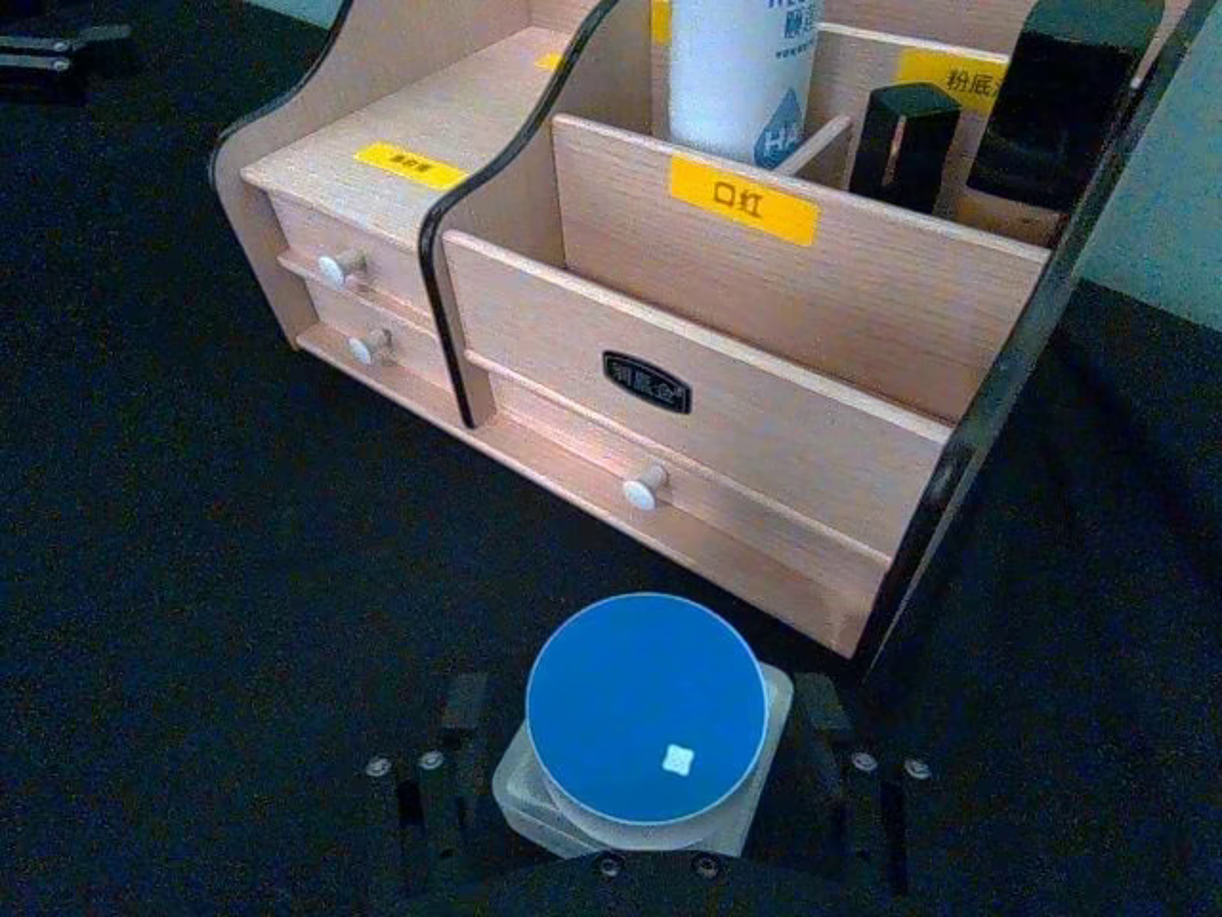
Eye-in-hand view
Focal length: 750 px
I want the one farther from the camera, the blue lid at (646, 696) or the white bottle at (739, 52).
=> white bottle
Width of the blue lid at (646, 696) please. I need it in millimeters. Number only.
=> 52
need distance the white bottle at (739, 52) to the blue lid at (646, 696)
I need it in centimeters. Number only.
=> 17.5
